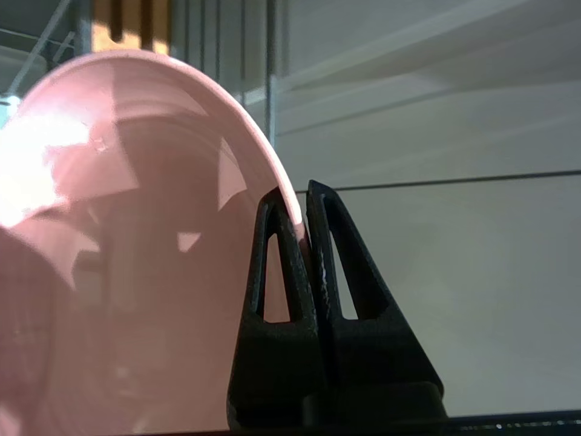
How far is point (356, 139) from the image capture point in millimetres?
384

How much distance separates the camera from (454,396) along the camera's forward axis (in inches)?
12.29

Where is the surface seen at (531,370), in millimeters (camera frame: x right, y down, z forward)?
(163, 103, 272)

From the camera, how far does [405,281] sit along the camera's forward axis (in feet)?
1.138

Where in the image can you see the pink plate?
(127, 242)

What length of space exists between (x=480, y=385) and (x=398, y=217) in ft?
0.475

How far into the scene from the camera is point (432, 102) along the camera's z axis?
0.324 m

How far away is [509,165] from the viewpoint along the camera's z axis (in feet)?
0.926

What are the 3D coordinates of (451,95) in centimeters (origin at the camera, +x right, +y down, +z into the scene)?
(12.4, -9.4, 31.2)

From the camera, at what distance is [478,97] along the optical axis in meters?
0.297

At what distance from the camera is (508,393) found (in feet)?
0.926

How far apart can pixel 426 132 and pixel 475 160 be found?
0.158ft

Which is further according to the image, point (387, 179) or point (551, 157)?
point (387, 179)

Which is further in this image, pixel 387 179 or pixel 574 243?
pixel 387 179

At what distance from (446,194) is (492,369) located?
13.4cm

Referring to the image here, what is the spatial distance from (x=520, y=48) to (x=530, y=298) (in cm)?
16.8

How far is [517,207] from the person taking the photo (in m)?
0.278
